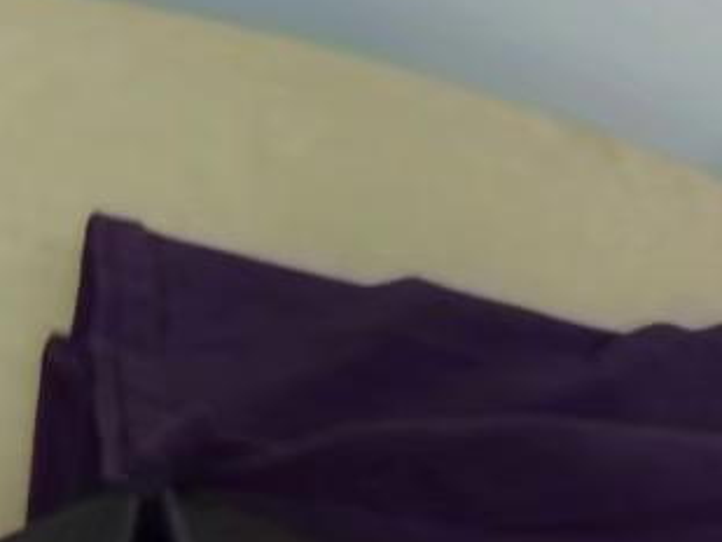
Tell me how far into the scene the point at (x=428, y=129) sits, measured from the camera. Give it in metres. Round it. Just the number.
0.38

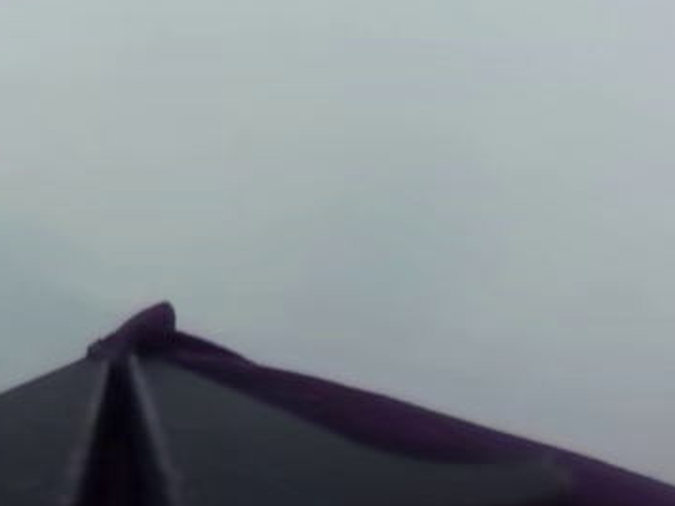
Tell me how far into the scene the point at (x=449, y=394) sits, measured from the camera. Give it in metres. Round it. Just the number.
0.45

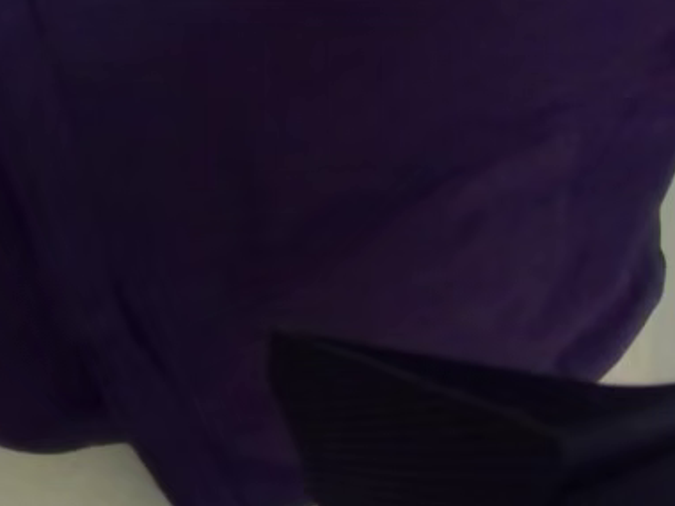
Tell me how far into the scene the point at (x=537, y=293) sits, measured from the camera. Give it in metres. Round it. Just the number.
0.24

